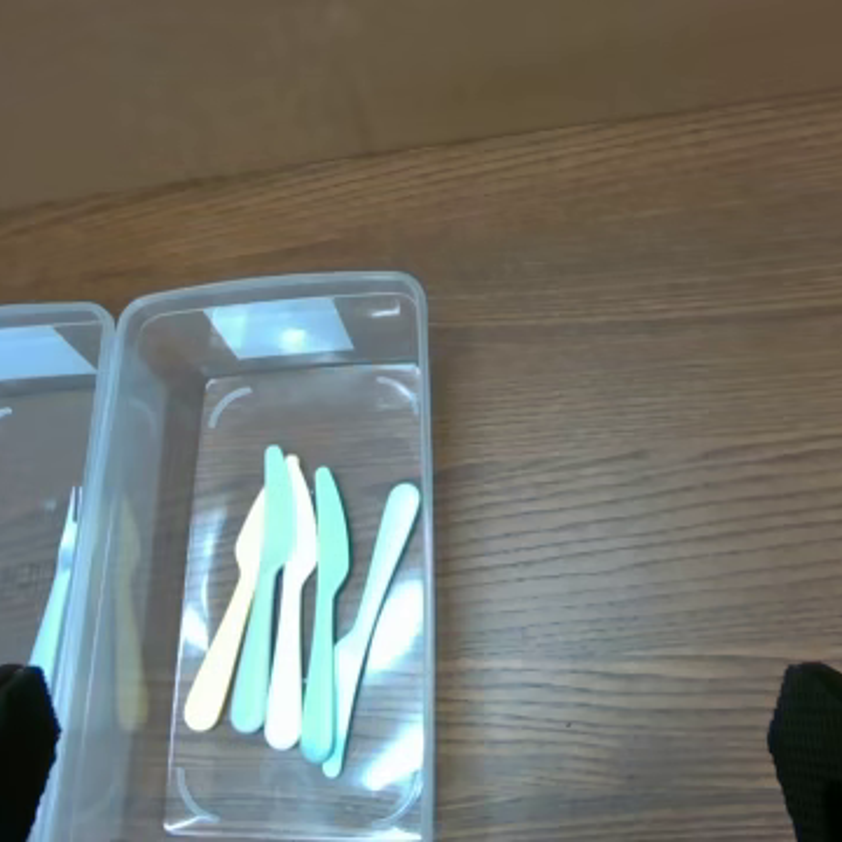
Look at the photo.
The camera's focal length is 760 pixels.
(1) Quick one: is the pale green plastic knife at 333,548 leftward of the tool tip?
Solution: yep
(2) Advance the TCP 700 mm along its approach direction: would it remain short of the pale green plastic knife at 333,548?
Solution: nope
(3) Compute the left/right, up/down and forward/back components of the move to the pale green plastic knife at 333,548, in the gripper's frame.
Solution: 45 mm left, then 198 mm down, then 323 mm forward
